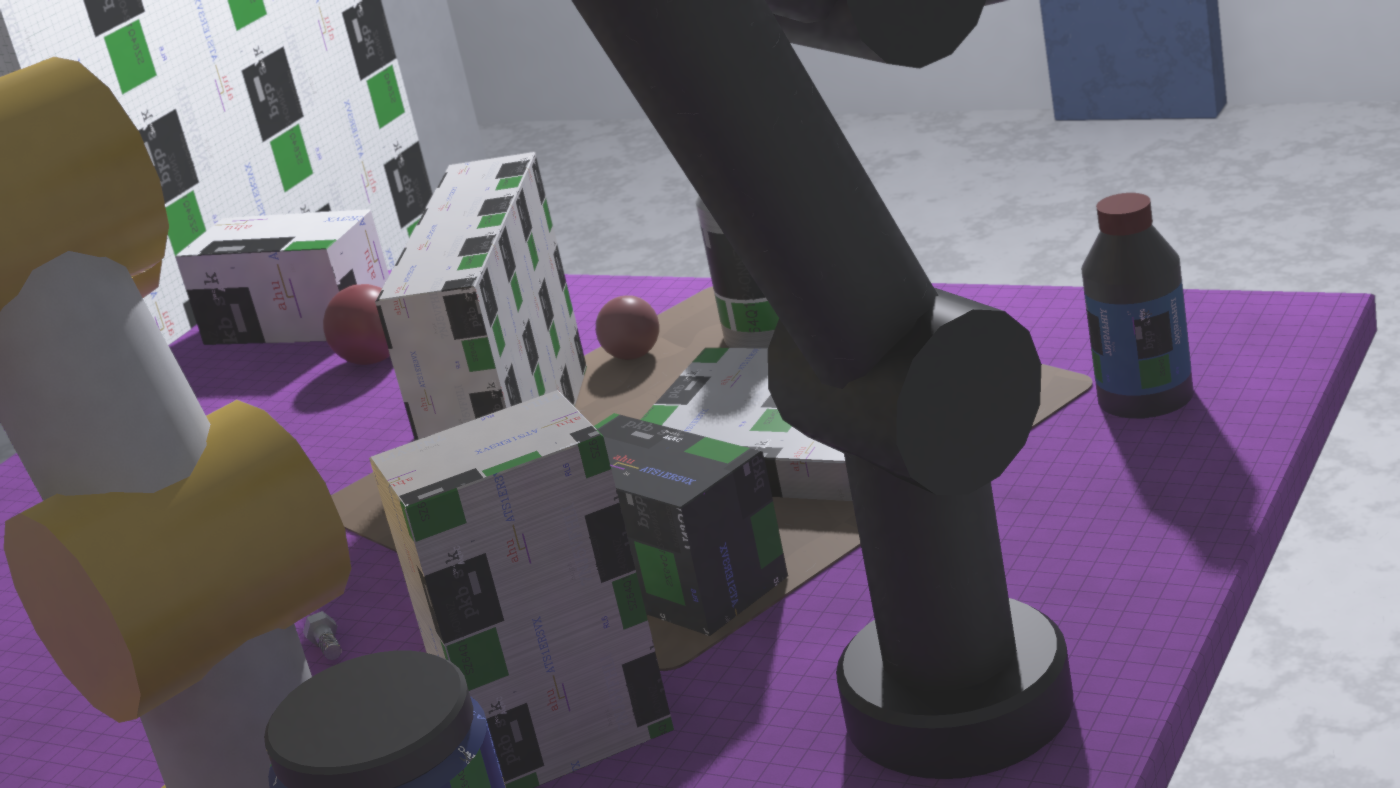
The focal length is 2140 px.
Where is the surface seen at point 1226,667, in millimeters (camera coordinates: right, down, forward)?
(554, 288, 2249)

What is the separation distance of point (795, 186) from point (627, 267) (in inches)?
108.31

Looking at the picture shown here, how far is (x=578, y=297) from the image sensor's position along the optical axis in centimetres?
154.4

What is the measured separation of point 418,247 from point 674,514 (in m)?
0.272

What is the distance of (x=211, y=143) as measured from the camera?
8.402 feet

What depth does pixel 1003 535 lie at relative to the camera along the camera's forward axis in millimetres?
1137

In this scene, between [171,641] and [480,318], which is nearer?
[171,641]

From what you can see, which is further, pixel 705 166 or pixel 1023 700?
pixel 1023 700

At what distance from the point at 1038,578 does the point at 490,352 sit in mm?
328

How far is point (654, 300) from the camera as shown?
4.960 ft

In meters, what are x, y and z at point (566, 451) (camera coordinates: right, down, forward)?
(-0.060, 0.026, 0.959)

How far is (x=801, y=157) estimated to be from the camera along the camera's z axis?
822mm

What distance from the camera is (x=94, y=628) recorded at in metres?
0.879

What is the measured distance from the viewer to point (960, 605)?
941 mm

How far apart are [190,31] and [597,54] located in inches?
69.78

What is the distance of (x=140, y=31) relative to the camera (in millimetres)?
2449

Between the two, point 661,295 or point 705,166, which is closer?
point 705,166

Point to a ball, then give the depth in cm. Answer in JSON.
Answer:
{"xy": [356, 325], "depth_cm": 147.2}
